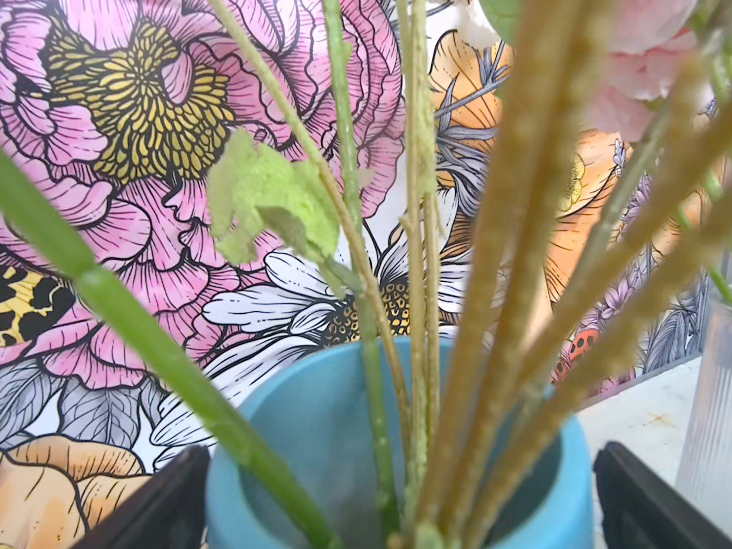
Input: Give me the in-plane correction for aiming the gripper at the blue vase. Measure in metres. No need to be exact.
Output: 0.02 to the left, 0.01 up
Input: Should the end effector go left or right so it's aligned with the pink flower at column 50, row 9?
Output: left
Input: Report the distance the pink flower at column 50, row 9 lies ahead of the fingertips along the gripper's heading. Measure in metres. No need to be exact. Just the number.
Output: 0.19
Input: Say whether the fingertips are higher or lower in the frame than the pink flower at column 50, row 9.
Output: lower
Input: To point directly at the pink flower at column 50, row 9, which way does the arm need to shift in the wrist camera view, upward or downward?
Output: up
